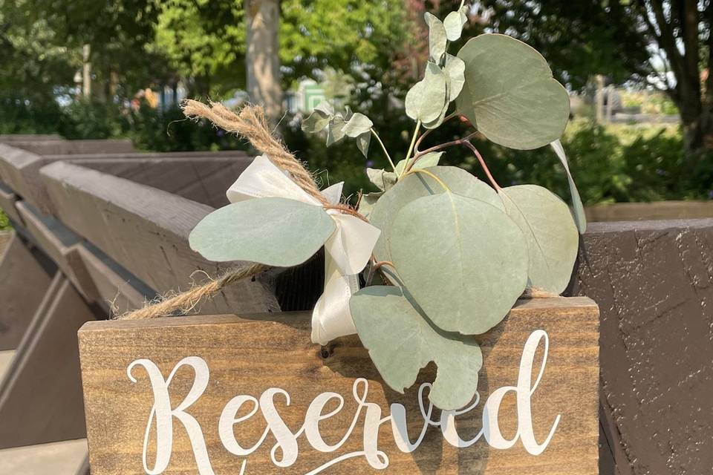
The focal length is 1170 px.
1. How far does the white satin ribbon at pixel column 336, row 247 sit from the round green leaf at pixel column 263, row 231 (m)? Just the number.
0.043
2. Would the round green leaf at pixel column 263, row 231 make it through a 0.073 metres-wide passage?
yes
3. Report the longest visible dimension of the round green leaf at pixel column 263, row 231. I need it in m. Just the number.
0.076
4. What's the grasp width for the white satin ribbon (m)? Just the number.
0.023
